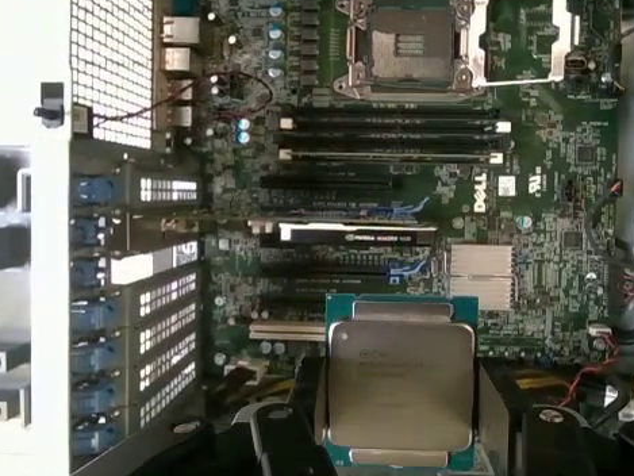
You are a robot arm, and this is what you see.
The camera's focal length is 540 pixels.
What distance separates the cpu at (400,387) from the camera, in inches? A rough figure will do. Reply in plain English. The cpu at (400,387) appears at a camera distance of 6 inches.
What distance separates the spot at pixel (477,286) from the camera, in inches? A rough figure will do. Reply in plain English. The spot at pixel (477,286) appears at a camera distance of 14 inches.
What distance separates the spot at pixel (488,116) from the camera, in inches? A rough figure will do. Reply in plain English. The spot at pixel (488,116) appears at a camera distance of 14 inches.
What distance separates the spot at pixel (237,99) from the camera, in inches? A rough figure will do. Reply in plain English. The spot at pixel (237,99) appears at a camera distance of 15 inches.
